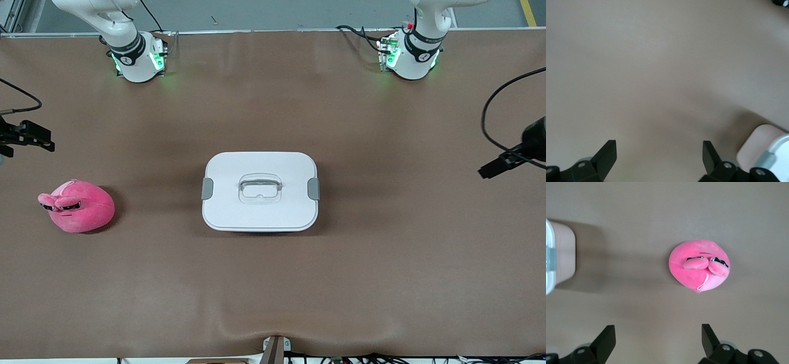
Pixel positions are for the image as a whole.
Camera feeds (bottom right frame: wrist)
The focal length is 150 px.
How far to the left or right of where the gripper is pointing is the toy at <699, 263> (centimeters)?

Right by 8.7 cm.

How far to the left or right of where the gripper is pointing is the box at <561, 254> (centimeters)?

Left by 30.5 cm.

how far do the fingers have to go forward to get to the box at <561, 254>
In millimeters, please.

283 mm.

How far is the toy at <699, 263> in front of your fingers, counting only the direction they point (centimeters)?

19.0 cm.

